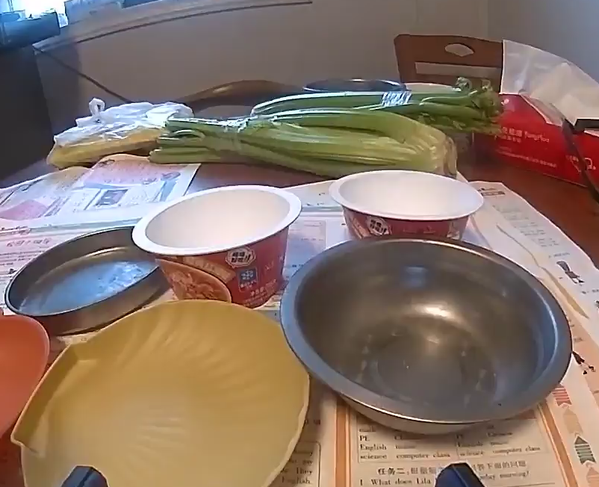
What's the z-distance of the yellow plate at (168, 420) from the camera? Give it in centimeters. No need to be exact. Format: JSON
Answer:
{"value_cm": 21}
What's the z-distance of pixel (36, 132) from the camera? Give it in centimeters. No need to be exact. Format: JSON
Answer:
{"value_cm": 130}
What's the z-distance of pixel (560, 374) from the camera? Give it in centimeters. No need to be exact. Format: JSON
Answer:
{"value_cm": 17}
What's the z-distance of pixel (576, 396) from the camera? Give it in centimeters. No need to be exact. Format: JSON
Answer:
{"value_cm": 21}
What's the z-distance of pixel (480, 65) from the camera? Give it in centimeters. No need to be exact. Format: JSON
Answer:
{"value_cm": 128}
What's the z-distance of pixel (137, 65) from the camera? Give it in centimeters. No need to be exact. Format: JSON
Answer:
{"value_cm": 140}
